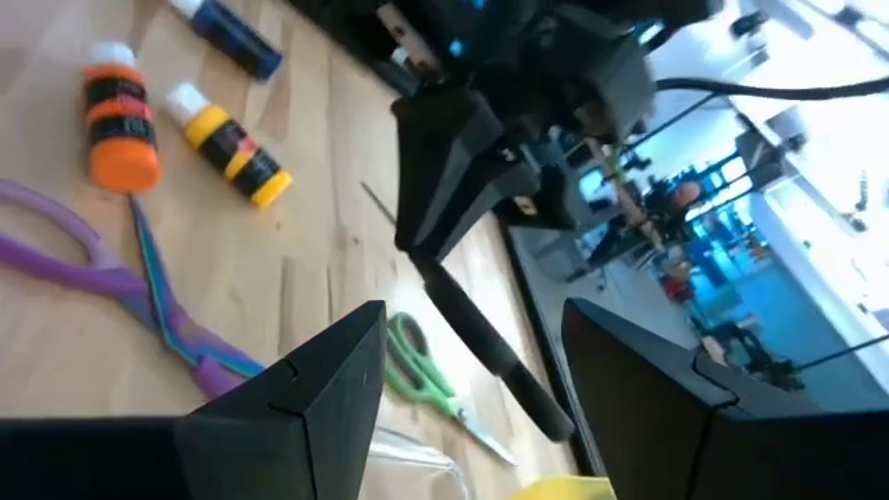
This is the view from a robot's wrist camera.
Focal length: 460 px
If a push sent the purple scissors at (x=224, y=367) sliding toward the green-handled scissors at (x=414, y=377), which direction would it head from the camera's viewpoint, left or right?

Right.

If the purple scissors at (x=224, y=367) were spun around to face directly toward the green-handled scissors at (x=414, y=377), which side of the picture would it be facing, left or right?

Right.

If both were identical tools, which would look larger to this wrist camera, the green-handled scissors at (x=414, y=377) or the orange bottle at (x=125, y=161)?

The orange bottle.

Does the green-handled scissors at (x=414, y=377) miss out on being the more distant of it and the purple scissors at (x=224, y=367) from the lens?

No.

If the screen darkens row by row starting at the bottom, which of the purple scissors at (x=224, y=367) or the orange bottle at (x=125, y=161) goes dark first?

The purple scissors.

